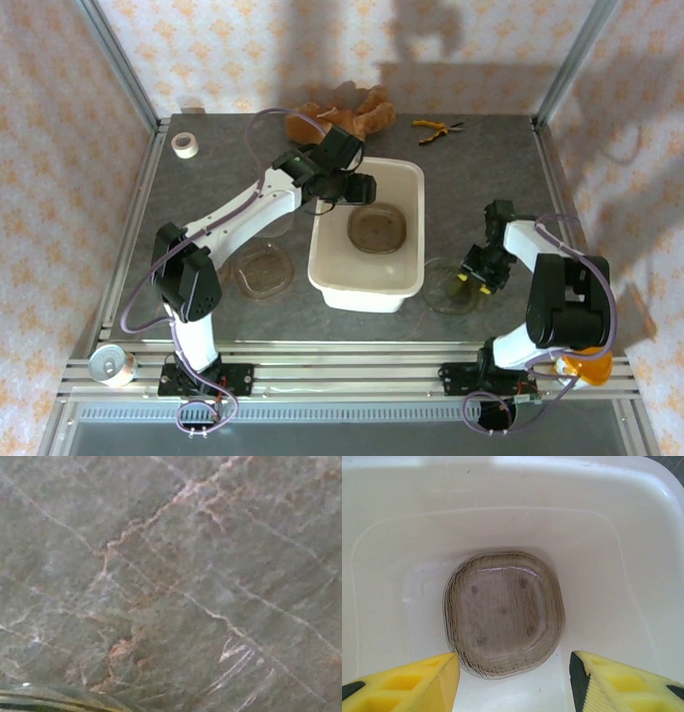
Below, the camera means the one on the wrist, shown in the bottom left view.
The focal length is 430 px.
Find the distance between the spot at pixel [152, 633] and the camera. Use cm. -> That's 8.1 cm.
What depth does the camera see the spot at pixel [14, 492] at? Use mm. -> Estimated at 73 mm.
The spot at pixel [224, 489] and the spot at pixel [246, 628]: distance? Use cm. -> Close to 2.5 cm.
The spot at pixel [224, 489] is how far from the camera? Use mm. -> About 65 mm.
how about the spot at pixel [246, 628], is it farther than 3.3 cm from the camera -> yes
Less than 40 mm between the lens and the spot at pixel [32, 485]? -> no
